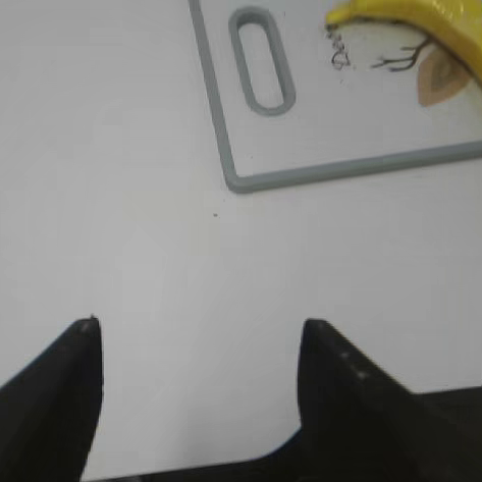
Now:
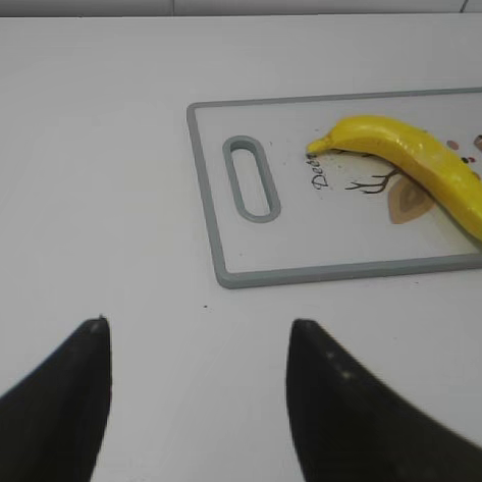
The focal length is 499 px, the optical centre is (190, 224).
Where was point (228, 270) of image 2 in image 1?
[238, 174]
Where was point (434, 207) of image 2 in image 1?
[471, 83]
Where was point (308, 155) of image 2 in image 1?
[328, 26]
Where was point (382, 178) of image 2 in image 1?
[412, 51]
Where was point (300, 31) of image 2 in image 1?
out of view
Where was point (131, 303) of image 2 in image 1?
[137, 214]
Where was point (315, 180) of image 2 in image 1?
[335, 59]
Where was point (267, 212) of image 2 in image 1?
[280, 102]
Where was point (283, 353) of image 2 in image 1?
[298, 259]
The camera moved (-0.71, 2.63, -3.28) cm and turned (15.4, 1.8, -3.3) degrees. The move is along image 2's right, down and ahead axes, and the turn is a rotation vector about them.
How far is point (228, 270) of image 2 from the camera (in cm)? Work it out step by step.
Match in image 1: (238, 174)
Lens distortion: small
Corrected for the turn = (238, 174) rotated by (-15.4, -1.8, 3.3) degrees = (221, 311)
Shift in y = 311 − 270 = 41 px
Pixels from centre = 311 − 224 = 87 px
Depth = (focal length × move down − pixels from centre × move ahead) ÷ shift = (499 × 2.63 − 87 × (-3.28)) ÷ 41 = (1312.37 − (-285.36)) ÷ 41 = 1597.73 ÷ 41 = 39.0 cm
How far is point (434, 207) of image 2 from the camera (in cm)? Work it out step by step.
Match in image 1: (471, 83)
Lens distortion: small
Corrected for the turn = (471, 83) rotated by (-15.4, -1.8, 3.3) degrees = (445, 237)
Shift in y = 237 − 207 = 30 px
Pixels from centre = 237 − 224 = 13 px
Depth = (focal length × move down − pixels from centre × move ahead) ÷ shift = (499 × 2.63 − 13 × (-3.28)) ÷ 30 = (1312.37 − (-42.64)) ÷ 30 = 1355.01 ÷ 30 = 45.2 cm
